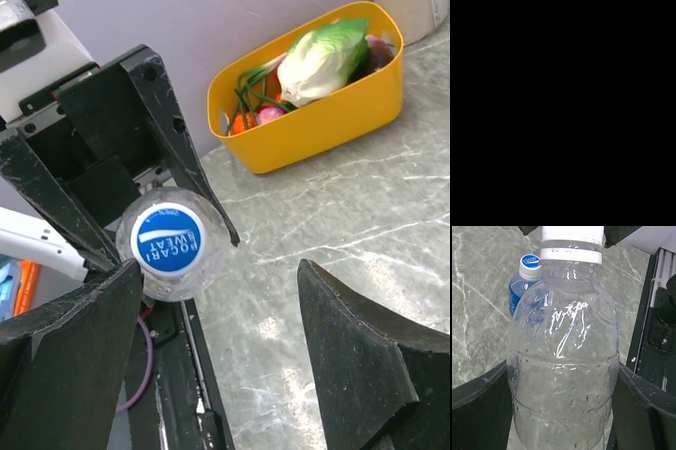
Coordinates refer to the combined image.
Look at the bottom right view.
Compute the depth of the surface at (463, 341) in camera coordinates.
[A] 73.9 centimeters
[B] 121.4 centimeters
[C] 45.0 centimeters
[C]
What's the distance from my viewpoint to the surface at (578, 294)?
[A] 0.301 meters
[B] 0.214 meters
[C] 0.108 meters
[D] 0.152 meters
[C]
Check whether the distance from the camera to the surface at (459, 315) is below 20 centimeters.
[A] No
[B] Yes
[A]
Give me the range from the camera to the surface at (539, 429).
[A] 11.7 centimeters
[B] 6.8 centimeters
[A]
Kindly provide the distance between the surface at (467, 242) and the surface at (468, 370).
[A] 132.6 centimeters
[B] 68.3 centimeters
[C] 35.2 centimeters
[C]
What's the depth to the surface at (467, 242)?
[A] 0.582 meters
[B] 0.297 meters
[A]
